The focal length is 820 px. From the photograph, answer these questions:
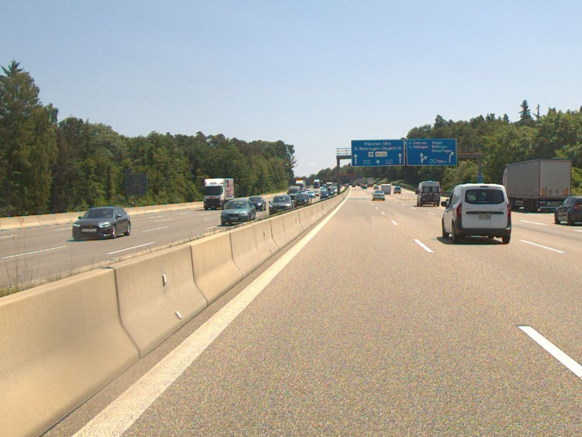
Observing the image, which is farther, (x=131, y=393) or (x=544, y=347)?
(x=544, y=347)

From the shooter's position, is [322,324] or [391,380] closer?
[391,380]

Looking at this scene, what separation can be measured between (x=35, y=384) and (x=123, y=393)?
1.01 meters

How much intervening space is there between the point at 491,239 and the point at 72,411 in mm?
22526

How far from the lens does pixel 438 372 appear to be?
7.04m

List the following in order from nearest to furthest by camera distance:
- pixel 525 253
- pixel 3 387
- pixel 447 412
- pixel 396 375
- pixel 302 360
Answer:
pixel 3 387
pixel 447 412
pixel 396 375
pixel 302 360
pixel 525 253

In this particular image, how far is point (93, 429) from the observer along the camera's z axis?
5.57m

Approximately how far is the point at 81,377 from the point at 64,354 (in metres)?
0.21

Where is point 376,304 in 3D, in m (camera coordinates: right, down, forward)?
(1.19, 1.13, 11.34)

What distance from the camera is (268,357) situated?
25.5 ft

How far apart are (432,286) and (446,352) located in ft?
18.5

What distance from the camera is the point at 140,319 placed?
8.23 meters

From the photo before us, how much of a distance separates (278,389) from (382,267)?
34.5ft

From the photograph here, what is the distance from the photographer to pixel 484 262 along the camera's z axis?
1817 cm

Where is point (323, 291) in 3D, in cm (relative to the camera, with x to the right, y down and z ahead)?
(52, 109, 1304)

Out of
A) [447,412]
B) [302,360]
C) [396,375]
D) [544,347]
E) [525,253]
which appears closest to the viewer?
[447,412]

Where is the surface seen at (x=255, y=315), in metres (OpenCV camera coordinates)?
(-0.44, 1.16, 10.47)

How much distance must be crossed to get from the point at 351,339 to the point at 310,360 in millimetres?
1189

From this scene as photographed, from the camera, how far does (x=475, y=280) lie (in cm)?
1445

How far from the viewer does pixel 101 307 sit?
720 cm

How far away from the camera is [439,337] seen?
863cm

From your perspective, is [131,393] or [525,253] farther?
[525,253]

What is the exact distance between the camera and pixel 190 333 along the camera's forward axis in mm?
9095
